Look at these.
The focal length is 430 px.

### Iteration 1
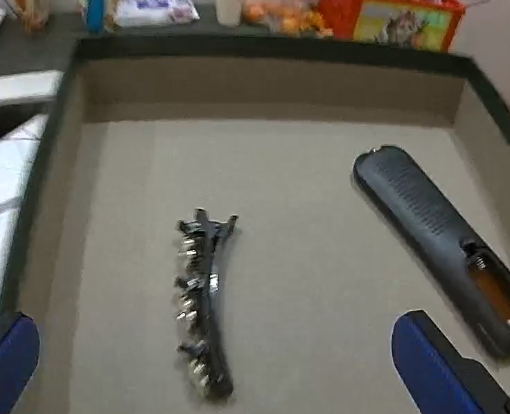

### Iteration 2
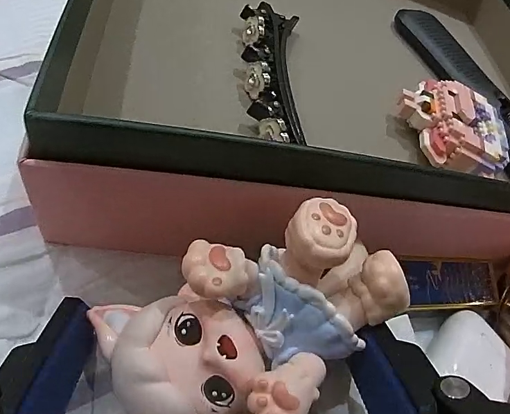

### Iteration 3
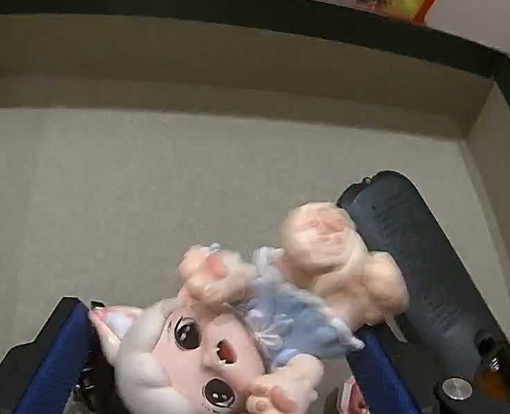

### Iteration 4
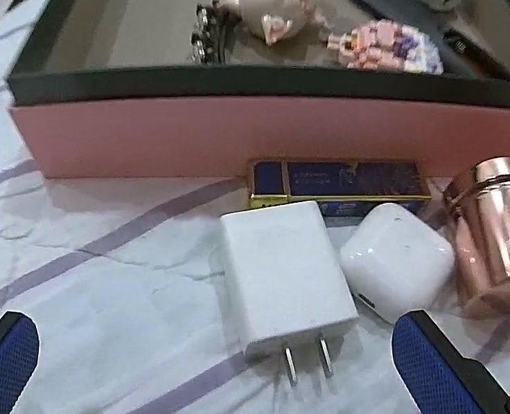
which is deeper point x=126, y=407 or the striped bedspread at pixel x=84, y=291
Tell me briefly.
The striped bedspread at pixel x=84, y=291, by depth.
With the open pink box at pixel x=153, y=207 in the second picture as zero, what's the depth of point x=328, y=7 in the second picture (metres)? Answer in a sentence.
My estimate is 0.128 m.
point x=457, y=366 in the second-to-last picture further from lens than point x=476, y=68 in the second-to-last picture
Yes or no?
No.
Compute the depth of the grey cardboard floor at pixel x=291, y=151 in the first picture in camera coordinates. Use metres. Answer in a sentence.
That's 0.270 m.
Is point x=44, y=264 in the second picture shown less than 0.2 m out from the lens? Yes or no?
Yes.
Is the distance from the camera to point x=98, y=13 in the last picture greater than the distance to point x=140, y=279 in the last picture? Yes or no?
Yes.
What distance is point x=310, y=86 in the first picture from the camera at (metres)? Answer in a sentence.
The depth is 0.281 m.
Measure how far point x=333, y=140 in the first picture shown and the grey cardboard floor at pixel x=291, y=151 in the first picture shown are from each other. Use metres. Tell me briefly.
About 0.033 m, straight-line.
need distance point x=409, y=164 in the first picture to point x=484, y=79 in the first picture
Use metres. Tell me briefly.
0.092 m or so.
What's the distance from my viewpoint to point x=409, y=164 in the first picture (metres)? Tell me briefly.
Around 0.260 m.
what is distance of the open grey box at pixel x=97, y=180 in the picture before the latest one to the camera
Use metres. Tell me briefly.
Close to 0.157 m.
